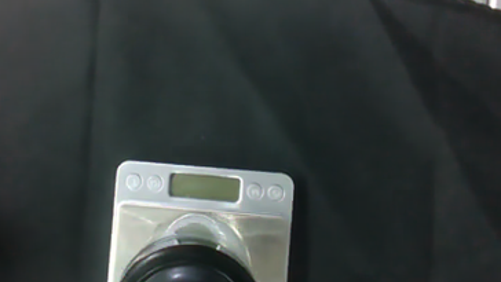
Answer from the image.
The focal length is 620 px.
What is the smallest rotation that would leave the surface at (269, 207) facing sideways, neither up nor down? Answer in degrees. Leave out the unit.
88
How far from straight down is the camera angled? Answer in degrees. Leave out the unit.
4
